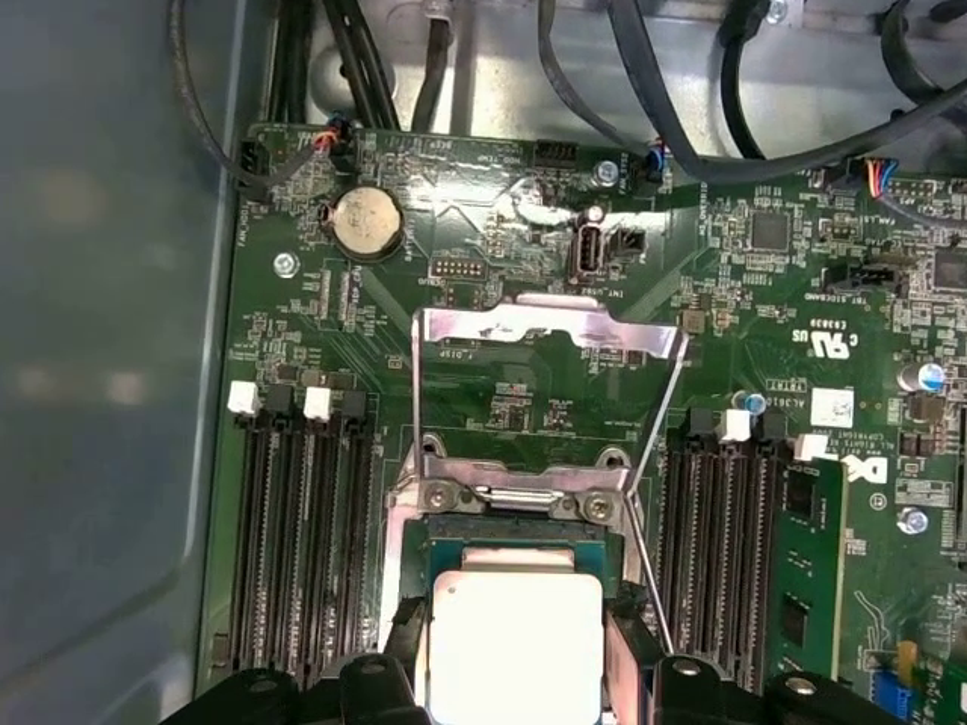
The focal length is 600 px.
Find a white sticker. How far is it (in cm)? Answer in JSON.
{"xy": [831, 407], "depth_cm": 18.2}
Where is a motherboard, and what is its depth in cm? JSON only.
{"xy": [801, 484], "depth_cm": 16.5}
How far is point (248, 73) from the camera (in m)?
0.183
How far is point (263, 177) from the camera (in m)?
0.165
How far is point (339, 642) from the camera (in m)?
0.174
